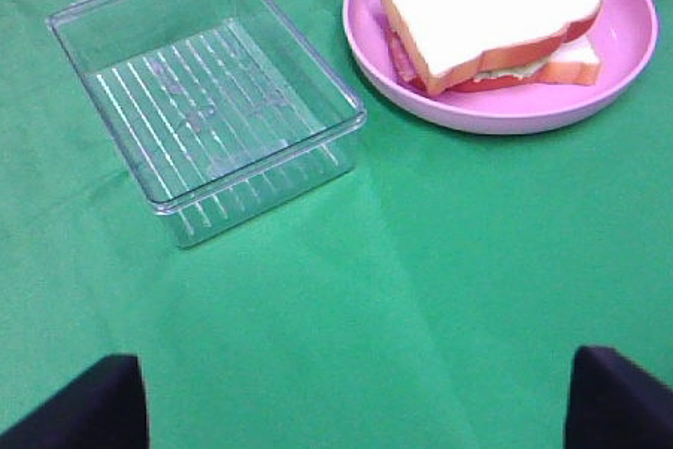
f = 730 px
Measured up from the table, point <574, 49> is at 0.023 meters.
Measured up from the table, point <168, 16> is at 0.022 meters.
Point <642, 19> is 0.024 meters above the table.
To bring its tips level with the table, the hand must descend 0.237 meters.
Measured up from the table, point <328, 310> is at 0.000 meters.
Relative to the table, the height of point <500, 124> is 0.021 meters.
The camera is 0.352 meters above the table.
